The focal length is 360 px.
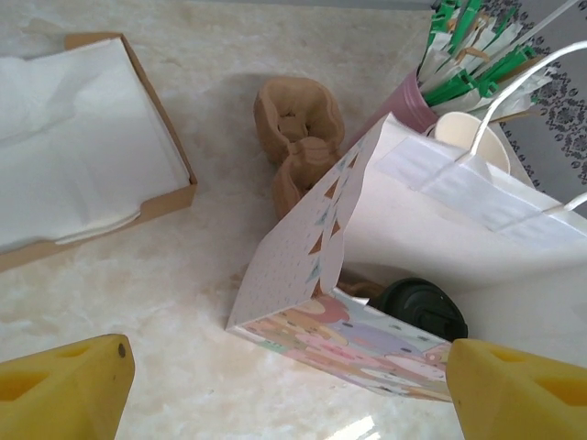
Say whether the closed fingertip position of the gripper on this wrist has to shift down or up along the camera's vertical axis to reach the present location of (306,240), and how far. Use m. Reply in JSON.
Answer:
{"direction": "up", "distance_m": 0.023}

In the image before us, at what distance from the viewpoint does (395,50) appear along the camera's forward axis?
0.675 meters

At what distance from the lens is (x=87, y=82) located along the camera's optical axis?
0.385 m

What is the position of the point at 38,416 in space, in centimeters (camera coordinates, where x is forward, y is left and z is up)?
(6.1, 4.2, -3.3)

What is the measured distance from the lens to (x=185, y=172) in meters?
0.387

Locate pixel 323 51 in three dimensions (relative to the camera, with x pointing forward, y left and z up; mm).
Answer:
(603, -60, 288)

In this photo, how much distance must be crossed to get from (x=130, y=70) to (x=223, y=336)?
31.6 centimetres

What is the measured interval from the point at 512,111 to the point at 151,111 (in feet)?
1.239

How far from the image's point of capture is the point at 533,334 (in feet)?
0.958

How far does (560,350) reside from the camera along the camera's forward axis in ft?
0.885

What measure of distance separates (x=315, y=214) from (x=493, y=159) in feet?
0.746

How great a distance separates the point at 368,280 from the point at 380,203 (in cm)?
16.1

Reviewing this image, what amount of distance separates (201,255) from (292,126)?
20.4 centimetres

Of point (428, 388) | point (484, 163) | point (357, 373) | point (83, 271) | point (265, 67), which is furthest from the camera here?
point (265, 67)

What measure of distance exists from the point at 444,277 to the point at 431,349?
7.49 inches

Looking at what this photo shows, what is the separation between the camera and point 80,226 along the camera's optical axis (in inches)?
13.27

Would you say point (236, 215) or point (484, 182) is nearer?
point (484, 182)

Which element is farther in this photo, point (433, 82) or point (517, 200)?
point (433, 82)

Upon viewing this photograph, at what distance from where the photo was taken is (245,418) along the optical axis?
0.366 metres

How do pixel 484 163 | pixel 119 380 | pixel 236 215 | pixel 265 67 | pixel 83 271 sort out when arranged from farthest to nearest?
pixel 265 67 → pixel 236 215 → pixel 83 271 → pixel 484 163 → pixel 119 380

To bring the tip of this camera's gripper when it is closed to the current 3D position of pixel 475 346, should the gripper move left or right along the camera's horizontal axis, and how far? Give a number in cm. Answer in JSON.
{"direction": "right", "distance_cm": 4.3}

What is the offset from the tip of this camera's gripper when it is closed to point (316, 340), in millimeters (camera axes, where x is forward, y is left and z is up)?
(162, -20, -49)

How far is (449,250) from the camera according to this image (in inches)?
12.27

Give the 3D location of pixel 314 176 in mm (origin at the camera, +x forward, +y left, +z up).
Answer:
(434, -32, 56)

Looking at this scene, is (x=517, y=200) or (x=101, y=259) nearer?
(x=517, y=200)

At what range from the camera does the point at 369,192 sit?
278 mm

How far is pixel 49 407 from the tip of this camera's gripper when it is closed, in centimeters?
5.3
